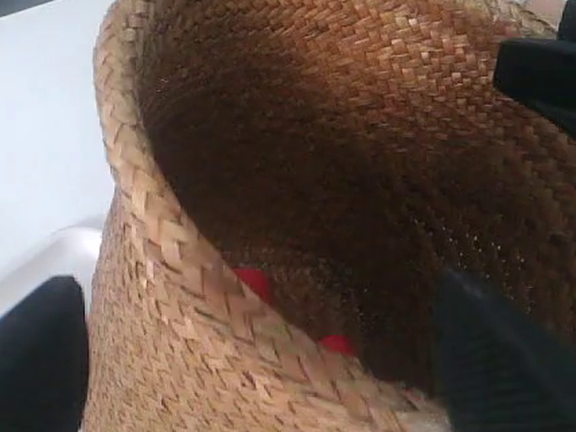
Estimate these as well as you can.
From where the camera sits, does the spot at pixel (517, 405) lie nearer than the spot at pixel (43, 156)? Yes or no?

yes

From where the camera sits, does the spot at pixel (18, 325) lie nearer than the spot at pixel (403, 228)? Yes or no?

yes

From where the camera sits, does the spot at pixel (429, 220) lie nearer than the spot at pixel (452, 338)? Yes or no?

no

